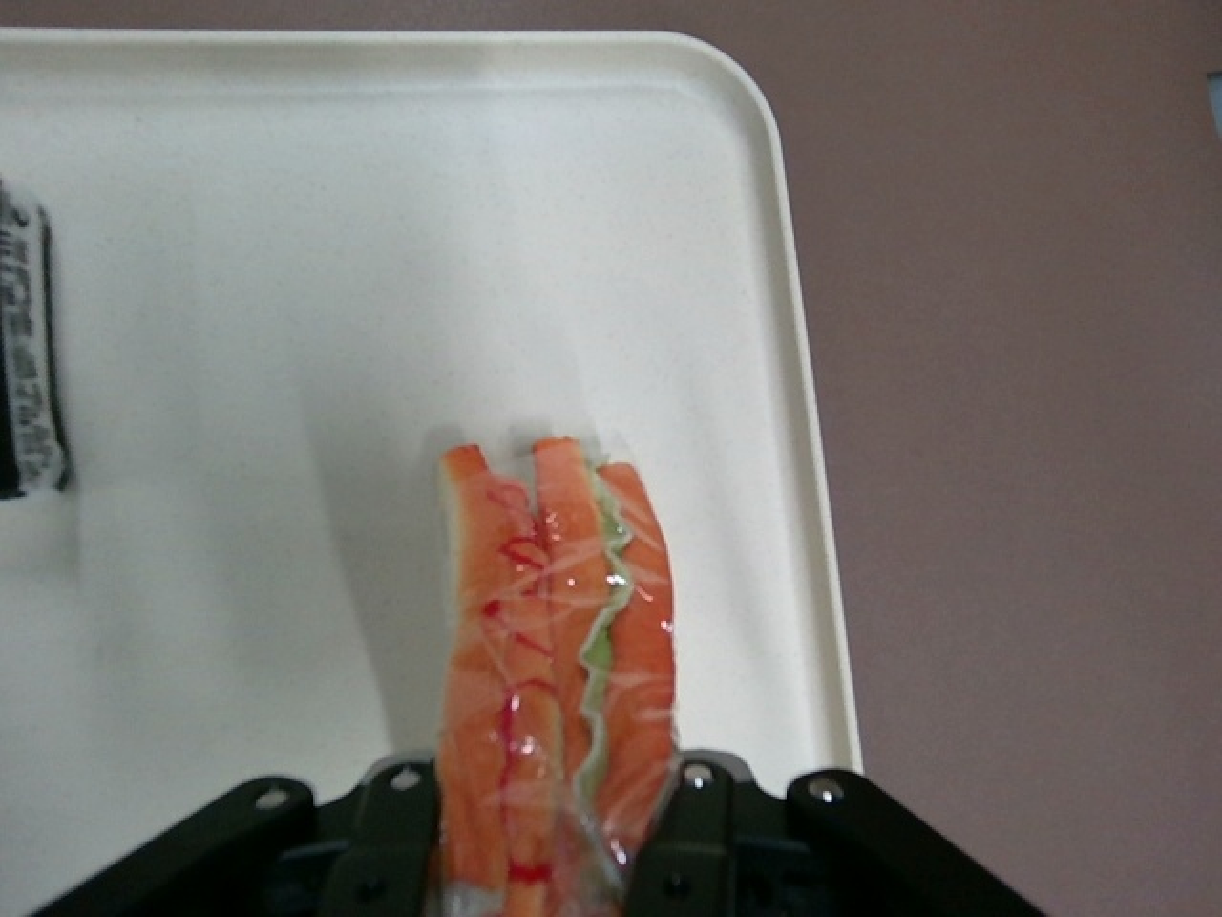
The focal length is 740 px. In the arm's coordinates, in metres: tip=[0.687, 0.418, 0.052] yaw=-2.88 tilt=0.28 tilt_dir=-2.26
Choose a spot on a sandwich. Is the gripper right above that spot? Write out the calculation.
Sandwich: pixel (554, 631)
Going straight down, the gripper lands at: (573, 712)
Offset right in the picture ≈ -0.007 m
Offset up in the picture ≈ 0.021 m
Picture right, in the arm's axes = (cos(yaw), sin(yaw)) = (cos(-2.88), sin(-2.88)) = (-0.966, -0.259)
Picture up, in the arm's axes = (-sin(yaw), cos(yaw)) = (0.259, -0.966)
Move = offset right · picture right + offset up · picture up = -0.007 · (-0.966, -0.259) + 0.021 · (0.259, -0.966) = (0.012, -0.018) m
Goal = tip + move = (0.687, 0.418) + (0.012, -0.018) = (0.699, 0.400) m
Distance to move = √(0.012² + (-0.018)²) = 0.022 m
Lined up (within 0.02 m)? 0.022 ≥ 0.02, so no
